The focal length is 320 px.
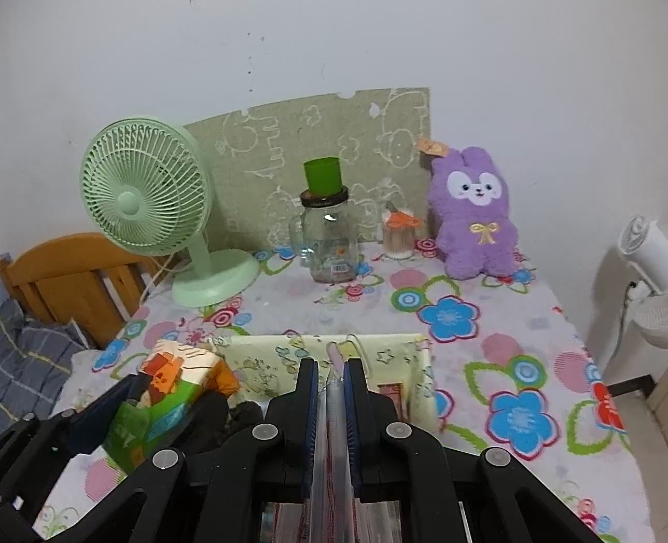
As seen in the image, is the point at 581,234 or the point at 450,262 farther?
the point at 581,234

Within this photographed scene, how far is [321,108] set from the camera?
0.49 meters

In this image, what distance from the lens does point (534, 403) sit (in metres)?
0.26

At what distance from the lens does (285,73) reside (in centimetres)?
46.2

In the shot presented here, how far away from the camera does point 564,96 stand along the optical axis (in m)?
0.41

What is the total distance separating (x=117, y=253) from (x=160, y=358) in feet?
2.20

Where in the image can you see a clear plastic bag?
(332, 457)

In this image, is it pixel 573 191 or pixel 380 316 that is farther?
pixel 573 191

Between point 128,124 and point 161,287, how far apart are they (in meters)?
0.35

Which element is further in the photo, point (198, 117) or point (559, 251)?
point (559, 251)

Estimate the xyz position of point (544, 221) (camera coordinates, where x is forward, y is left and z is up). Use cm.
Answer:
(54.1, -42.6, 10.6)

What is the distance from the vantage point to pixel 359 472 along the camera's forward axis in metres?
0.07

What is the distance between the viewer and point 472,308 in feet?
1.31

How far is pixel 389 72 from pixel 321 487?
0.55 meters

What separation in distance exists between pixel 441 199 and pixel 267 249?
1.156ft

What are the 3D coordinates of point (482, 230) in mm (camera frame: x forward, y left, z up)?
(432, -217, 62)

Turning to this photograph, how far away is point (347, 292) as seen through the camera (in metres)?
0.47

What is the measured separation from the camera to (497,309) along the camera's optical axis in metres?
0.39
